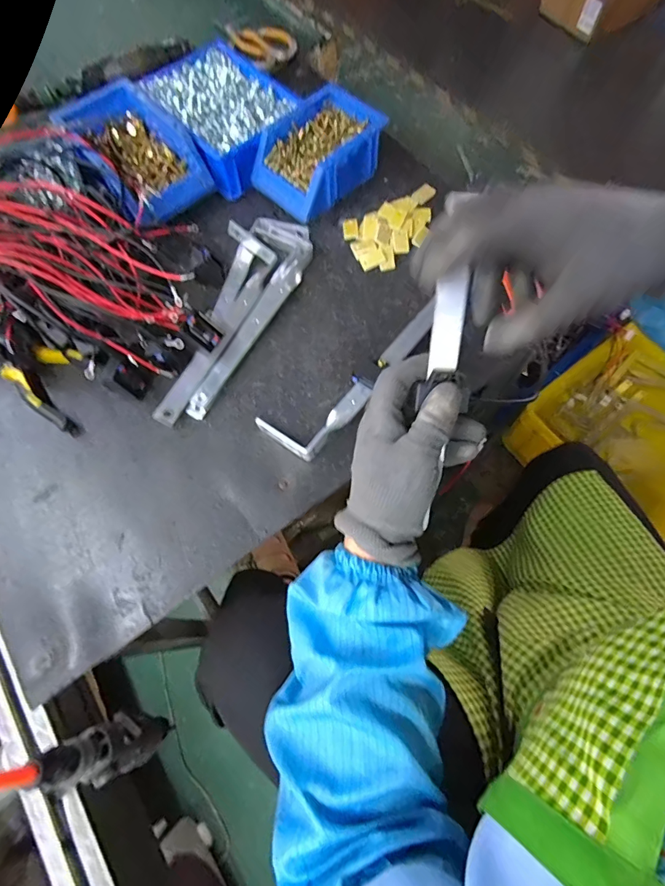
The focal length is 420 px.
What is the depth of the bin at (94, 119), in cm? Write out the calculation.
Endpoints: (90, 94), (190, 207)
Physical size: about 19.5 cm
Apparent size = sqrt((190 - 90)^2 + (207 - 94)^2) = 151 px
Distance = focal length * physical size / apparent size = 420 * 19.5 / 151 = 54.2 cm
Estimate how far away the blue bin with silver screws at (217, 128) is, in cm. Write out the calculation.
Endpoints: (162, 69), (250, 188)
Physical size: about 20.3 cm
Apparent size = sqrt((250 - 162)^2 + (188 - 69)^2) = 148 px
Distance = focal length * physical size / apparent size = 420 * 20.3 / 148 = 57.6 cm
